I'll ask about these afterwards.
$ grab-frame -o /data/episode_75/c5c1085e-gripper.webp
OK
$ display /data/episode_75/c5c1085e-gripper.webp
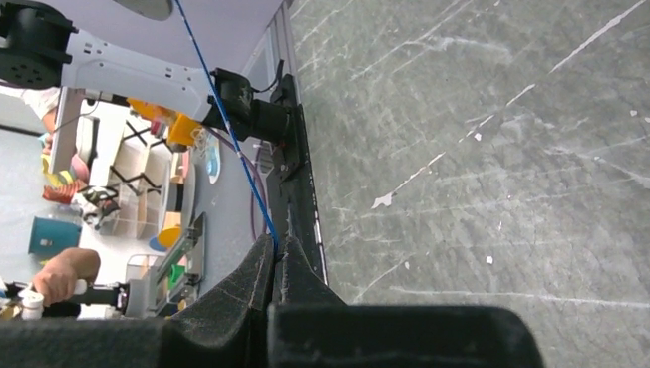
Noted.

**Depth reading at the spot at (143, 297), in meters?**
1.171

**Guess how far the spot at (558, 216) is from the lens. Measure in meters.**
0.327

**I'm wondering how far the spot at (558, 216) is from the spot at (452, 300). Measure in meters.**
0.116

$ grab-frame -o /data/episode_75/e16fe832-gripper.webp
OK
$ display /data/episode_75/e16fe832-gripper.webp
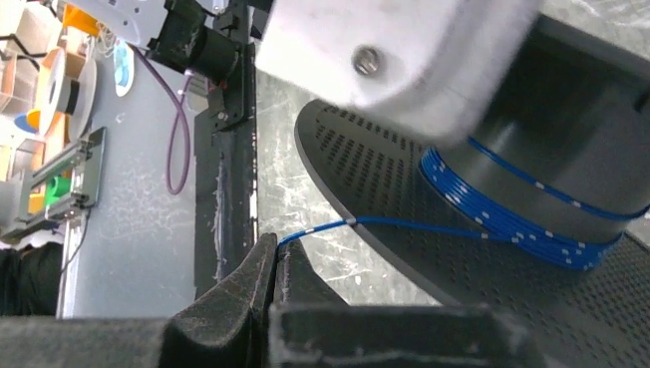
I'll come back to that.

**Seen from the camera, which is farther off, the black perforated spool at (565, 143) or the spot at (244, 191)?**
spot at (244, 191)

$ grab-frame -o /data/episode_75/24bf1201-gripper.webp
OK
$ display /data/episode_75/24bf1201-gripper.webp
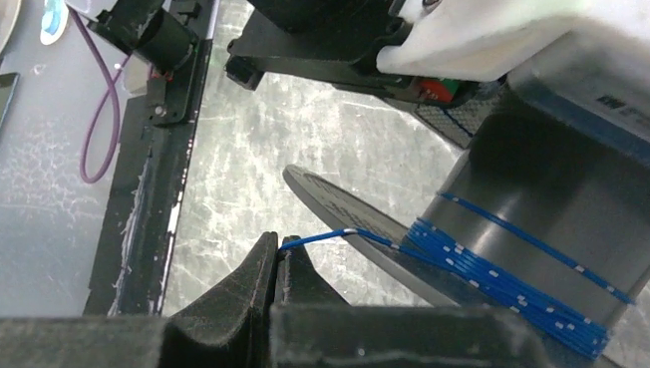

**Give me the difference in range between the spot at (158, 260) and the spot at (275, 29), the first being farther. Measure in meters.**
0.332

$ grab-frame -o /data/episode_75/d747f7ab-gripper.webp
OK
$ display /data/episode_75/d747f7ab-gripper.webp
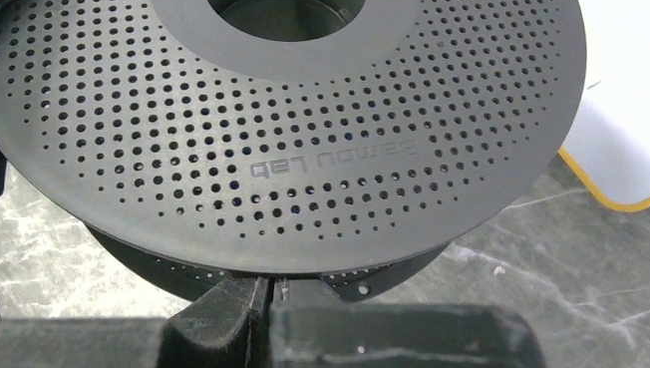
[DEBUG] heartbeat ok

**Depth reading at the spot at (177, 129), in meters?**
0.105

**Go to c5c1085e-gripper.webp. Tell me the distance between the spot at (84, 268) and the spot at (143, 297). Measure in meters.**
0.174

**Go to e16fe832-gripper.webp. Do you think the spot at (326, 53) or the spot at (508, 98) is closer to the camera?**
spot at (326, 53)

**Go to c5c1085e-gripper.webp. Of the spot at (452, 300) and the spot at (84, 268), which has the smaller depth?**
spot at (452, 300)

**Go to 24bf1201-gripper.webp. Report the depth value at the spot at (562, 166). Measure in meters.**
0.147

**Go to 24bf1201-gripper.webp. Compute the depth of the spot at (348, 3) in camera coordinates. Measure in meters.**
0.115

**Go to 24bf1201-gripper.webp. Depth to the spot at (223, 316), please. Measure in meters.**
0.078

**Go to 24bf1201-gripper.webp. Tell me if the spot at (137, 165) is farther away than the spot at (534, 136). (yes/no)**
yes

